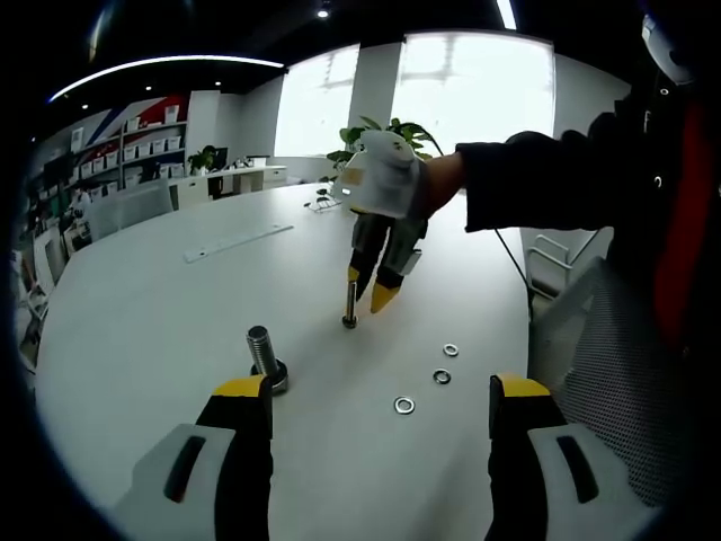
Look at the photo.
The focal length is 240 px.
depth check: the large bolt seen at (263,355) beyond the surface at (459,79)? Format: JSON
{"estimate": false}

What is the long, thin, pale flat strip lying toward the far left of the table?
Possibly a ruler

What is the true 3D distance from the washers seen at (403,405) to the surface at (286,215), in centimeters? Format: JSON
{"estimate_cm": 65.6}

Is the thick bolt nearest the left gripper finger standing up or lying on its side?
It is standing up on its head, with the threaded end pointing upward.

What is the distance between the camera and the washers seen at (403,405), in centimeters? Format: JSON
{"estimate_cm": 19.3}

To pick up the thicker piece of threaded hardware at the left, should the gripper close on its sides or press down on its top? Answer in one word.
Sides

